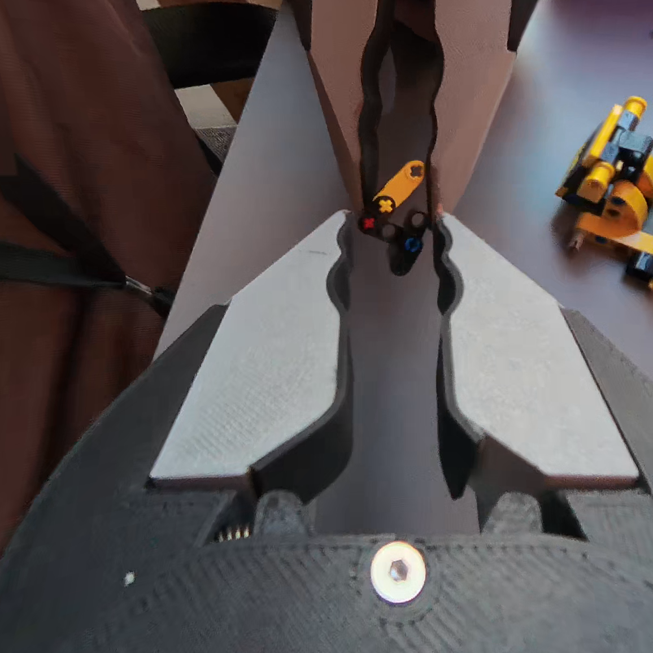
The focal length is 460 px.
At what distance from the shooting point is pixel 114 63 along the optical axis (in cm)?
24.1

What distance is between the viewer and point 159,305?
0.878 ft

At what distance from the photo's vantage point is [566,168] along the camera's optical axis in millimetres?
179

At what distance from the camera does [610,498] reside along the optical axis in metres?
0.060

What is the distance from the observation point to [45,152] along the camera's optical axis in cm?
22.1

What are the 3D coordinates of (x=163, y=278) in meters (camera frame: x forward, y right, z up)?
(0.281, -0.091, 0.032)

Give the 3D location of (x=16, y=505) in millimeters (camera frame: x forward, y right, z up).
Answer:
(248, -136, -76)

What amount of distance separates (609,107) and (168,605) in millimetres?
233

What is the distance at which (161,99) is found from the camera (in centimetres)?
27.2

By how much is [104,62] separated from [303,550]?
26.8cm

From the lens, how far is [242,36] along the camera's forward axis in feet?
1.167

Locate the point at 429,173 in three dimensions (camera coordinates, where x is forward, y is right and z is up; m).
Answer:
(0.145, 0.036, 0.053)

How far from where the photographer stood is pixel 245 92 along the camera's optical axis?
3.363ft

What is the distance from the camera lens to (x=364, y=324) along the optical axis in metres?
0.189
